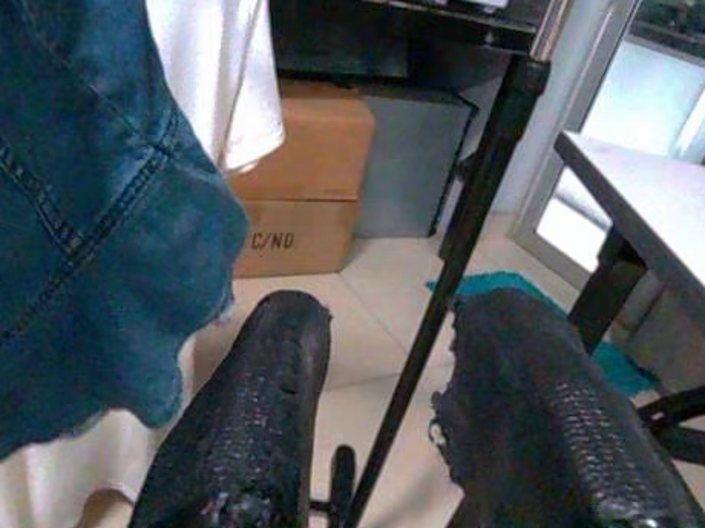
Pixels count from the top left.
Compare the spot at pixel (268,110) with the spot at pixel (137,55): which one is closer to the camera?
The spot at pixel (137,55).

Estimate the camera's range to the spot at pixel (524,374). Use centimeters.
Approx. 7.3 centimeters.

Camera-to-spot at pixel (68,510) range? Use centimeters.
Approx. 76.9 centimeters.

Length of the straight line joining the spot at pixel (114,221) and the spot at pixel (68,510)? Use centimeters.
Approx. 61.0 centimeters.

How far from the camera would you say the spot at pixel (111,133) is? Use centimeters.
Approx. 30.0 centimeters.

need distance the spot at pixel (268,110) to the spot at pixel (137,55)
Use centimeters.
Approx. 38.4 centimeters.

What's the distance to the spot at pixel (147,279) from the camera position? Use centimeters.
Approx. 34.1 centimeters.

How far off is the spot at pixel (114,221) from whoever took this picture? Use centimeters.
Approx. 31.5 centimeters.

